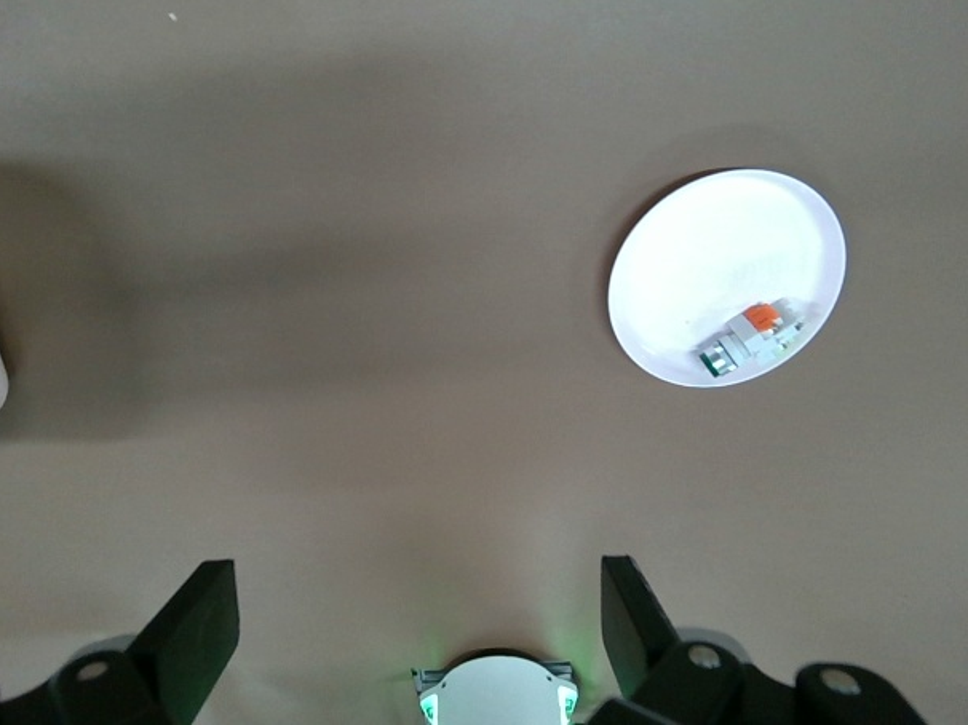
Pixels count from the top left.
how much do we shift the wrist sideways to center the fingers on the small white plate @ column 738, row 238
right: 23.2 cm
I need the approach-axis distance from the fingertips to the small white plate @ column 738, row 238.
33.1 cm
What vertical jog, in the tool frame, puts the fingertips in line with the small white plate @ column 738, row 238?
up: 10.5 cm
